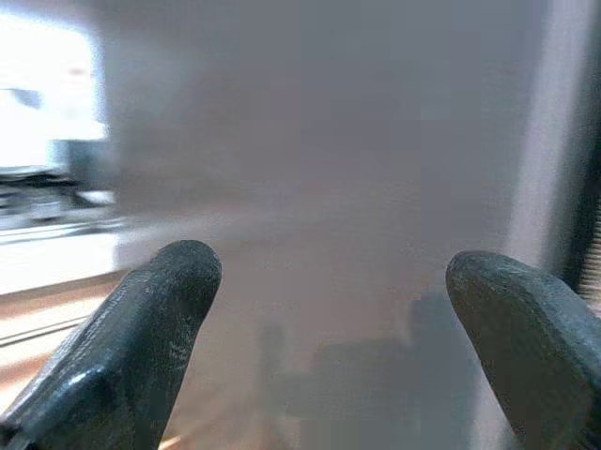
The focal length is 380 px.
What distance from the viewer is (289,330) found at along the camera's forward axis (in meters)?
0.21

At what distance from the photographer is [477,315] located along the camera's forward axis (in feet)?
0.29

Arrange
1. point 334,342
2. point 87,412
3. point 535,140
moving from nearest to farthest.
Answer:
point 87,412 → point 535,140 → point 334,342

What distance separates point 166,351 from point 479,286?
0.221 ft

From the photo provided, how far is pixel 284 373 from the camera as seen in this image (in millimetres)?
219

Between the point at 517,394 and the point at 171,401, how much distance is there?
0.07 metres

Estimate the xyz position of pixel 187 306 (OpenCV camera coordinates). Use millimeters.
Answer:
(-24, 17, 80)

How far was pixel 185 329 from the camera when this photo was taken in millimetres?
80

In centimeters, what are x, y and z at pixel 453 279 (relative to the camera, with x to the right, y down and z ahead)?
(3.9, 1.4, 9.9)

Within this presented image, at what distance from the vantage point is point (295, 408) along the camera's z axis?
0.22 meters

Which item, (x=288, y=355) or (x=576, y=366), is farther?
(x=288, y=355)

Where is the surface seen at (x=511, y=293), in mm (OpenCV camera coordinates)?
(41, 13, 75)

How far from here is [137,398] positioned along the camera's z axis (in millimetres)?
62

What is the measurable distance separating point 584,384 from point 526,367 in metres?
0.01

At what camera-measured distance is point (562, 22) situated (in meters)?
0.11

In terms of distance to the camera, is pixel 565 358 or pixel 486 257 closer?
pixel 565 358

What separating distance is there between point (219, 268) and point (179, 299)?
0.083 feet

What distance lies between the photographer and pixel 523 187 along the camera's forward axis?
122 millimetres

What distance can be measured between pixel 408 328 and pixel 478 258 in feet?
0.20

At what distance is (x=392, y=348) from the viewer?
0.15 m

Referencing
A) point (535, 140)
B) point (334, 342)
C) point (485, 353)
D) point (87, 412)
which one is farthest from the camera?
point (334, 342)

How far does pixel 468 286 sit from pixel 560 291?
0.076 feet

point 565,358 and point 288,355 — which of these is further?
point 288,355
